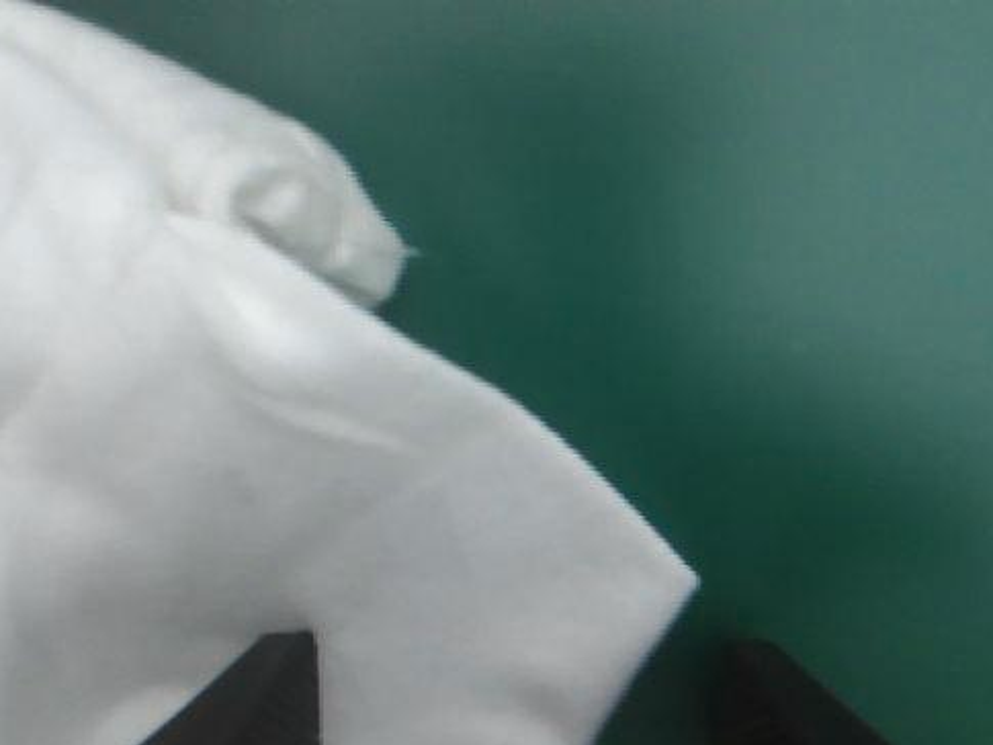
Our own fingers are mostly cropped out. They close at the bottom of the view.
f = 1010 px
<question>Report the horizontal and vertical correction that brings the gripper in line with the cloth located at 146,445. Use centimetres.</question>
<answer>4.3 left and 3.1 up</answer>
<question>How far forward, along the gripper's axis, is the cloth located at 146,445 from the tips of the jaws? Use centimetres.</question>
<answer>0.7</answer>
